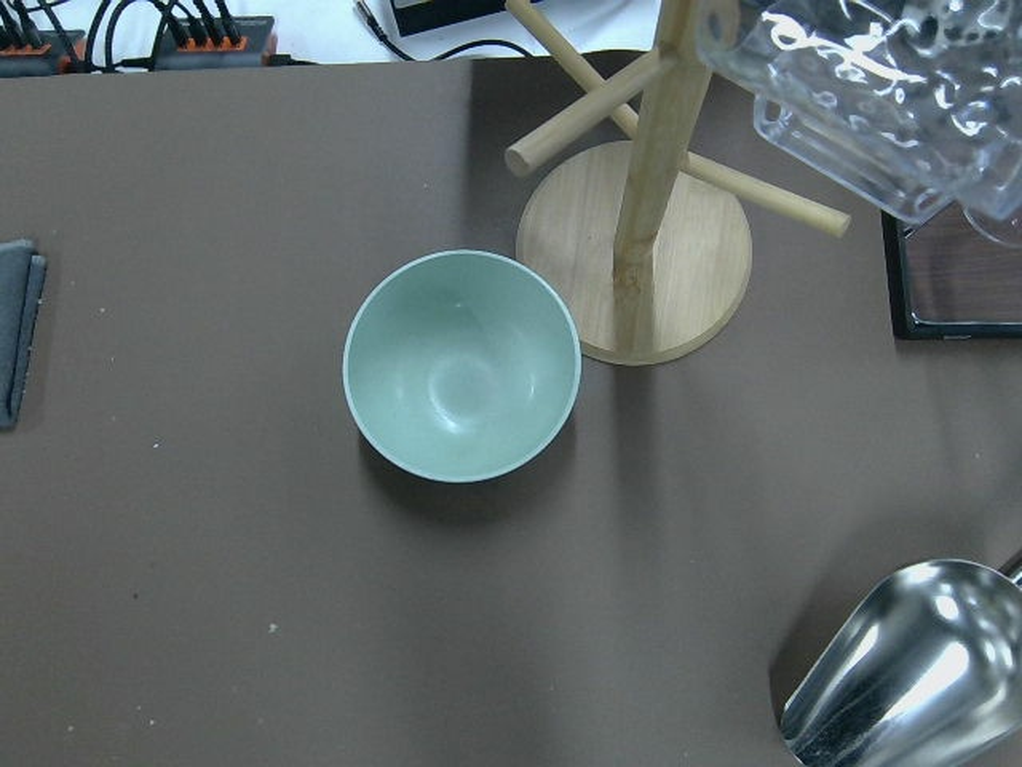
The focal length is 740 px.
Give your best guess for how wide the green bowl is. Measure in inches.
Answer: Roughly 5.3 inches.
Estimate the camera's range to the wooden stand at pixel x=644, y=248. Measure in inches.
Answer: Roughly 17.7 inches.
